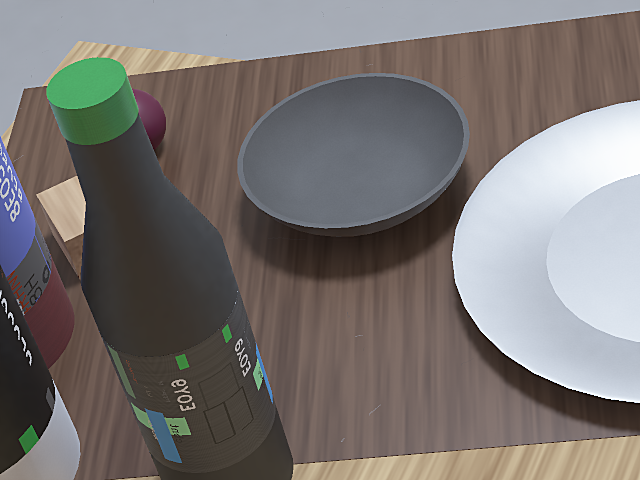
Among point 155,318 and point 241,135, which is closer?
point 155,318

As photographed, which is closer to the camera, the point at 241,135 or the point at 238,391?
the point at 238,391

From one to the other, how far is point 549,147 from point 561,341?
13.6cm

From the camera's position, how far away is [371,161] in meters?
0.873

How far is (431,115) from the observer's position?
2.851ft

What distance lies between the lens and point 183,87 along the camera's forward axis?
96.2 cm

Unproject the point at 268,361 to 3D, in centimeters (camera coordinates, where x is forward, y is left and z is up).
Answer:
(78.5, 2.5, -6.0)

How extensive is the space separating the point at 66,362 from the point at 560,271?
252 mm

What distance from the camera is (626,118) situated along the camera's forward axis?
0.844m

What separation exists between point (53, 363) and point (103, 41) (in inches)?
65.84

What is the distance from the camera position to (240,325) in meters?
0.658

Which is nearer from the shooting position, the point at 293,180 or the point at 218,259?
the point at 218,259

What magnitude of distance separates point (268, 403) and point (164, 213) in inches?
4.77

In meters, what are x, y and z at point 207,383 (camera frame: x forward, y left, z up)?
(0.654, 0.046, -0.059)

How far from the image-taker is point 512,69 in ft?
3.000

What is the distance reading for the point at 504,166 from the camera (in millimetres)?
833

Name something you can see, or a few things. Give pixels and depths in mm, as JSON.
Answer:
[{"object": "bottle", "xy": [164, 294], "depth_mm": 620}]

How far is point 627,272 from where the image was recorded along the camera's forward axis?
2.548ft
